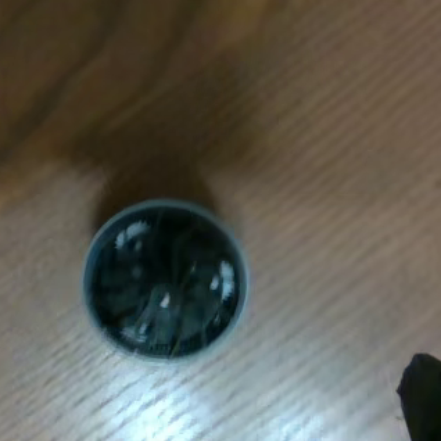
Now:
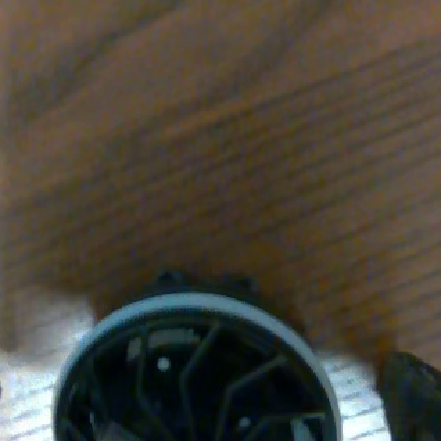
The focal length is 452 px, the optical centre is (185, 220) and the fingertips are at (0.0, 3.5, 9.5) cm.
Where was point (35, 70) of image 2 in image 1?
[21, 109]
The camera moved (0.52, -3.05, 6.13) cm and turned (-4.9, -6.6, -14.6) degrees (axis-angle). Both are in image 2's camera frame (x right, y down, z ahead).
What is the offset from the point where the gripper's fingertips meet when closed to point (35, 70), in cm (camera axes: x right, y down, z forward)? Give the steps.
Match in image 1: (21, 109)
Lens distortion: small
Without the rotation = (21, 109) rotated by (4.9, 6.6, 14.6) degrees = (111, 40)
Shift in x = 111 - 35 = 76 px
Pixels from centre = 111 - 185 = -74 px
Depth = (focal length * move right - pixels from centre * move ahead) / shift = (452 * 0.52 - (-74) * 6.13) / 76 = (235.04 - (-453.62)) / 76 = 688.66 / 76 = 9.1 cm
Right of the camera = (x - centre x) * depth / focal length = (35 - 185) * 9.1 / 452 = -3.0 cm
Down from the camera = (y - centre y) * depth / focal length = (70 - 220) * 9.1 / 452 = -3.0 cm
Offset = (right, down, depth) - fingertips = (-3.0, -3.0, 9.1) - (0.0, 3.5, 9.5) = (-3.0, -6.5, -0.4) cm
Would the fingertips close on that exact spot? no
